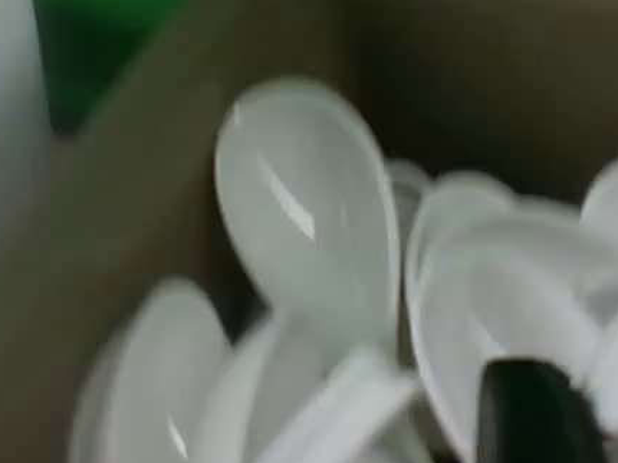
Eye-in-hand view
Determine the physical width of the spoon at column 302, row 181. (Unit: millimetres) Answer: 32 millimetres
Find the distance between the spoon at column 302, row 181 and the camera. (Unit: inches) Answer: 9.8 inches
